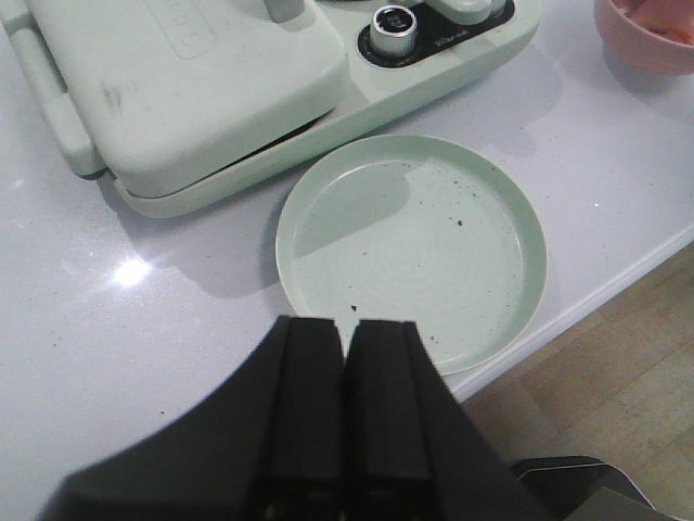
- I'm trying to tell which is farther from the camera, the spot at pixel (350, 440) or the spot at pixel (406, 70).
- the spot at pixel (406, 70)
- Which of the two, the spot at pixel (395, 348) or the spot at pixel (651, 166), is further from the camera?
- the spot at pixel (651, 166)
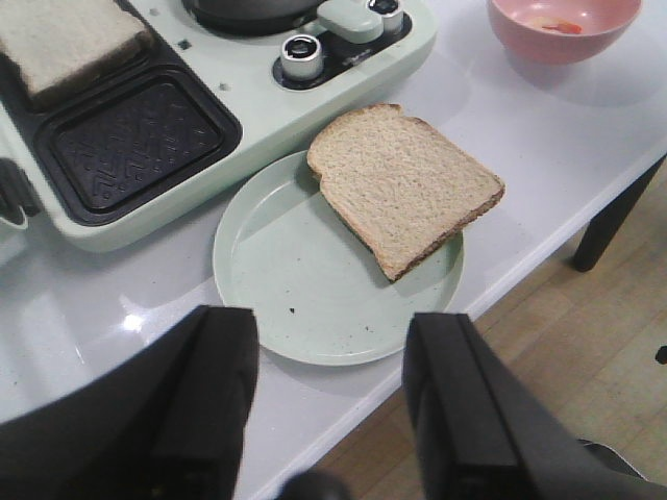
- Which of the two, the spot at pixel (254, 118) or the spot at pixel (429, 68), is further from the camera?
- the spot at pixel (429, 68)
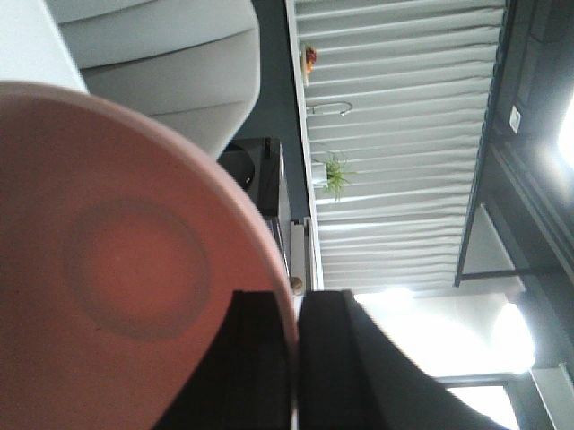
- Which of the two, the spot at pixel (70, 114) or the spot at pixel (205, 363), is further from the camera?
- the spot at pixel (70, 114)
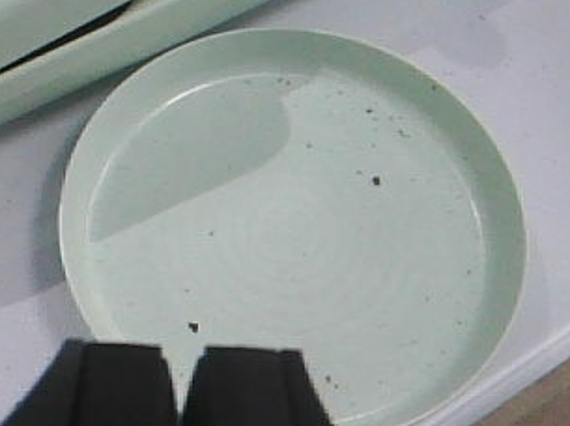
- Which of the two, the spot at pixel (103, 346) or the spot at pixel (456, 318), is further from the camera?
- the spot at pixel (456, 318)
